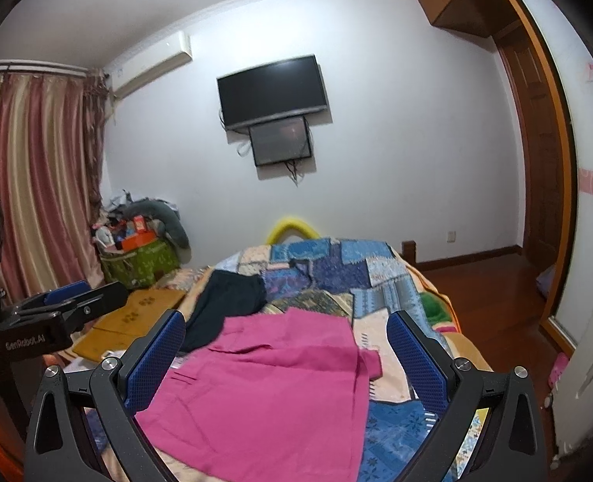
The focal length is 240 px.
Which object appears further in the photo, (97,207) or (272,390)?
(97,207)

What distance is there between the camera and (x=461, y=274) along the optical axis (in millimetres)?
1552

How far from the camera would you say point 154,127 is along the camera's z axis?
5.285ft

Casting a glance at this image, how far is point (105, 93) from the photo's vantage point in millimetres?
1485

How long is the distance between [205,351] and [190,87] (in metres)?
1.925

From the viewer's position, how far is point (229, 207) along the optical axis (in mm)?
1754

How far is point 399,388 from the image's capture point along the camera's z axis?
306 mm

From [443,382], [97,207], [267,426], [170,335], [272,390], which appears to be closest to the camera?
[443,382]

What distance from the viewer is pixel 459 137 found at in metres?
1.409

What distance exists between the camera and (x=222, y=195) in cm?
173.3

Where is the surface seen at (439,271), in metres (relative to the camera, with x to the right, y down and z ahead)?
(1.143, 0.234, 1.671)

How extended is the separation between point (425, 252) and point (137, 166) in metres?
2.532

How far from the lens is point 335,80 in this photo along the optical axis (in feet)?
4.610

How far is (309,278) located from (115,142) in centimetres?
221.6

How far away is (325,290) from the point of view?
73.6cm

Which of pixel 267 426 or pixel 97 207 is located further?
pixel 97 207

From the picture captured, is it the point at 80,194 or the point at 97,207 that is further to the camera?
the point at 97,207

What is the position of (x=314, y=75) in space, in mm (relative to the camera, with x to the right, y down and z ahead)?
(134, -1125, 1355)

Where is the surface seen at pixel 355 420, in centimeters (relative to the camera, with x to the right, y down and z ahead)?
(8.1, 23.3, 24.3)

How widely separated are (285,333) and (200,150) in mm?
1646

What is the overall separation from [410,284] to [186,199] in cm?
172.9

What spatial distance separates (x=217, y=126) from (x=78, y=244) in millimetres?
1467

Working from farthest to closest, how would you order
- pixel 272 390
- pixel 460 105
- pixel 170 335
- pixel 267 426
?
pixel 460 105 → pixel 272 390 → pixel 267 426 → pixel 170 335
